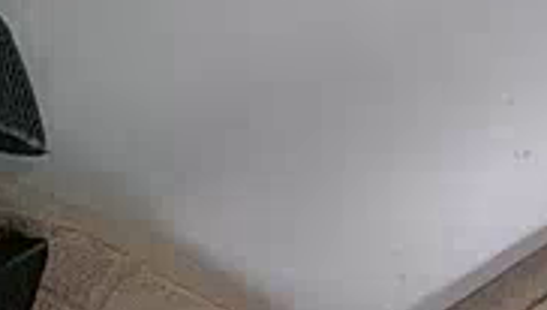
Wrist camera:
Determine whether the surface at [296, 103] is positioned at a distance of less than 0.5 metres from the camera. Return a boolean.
true
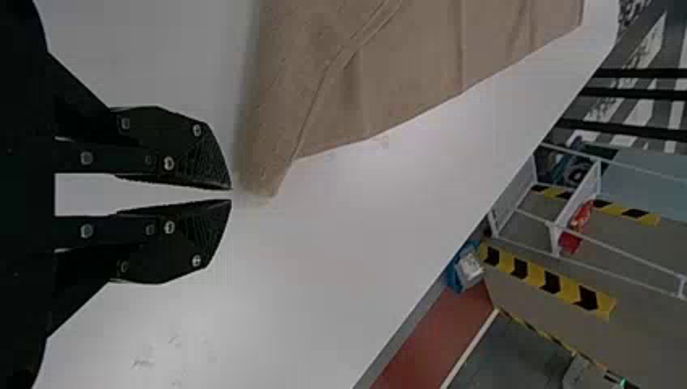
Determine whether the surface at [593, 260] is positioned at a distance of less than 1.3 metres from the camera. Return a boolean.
false
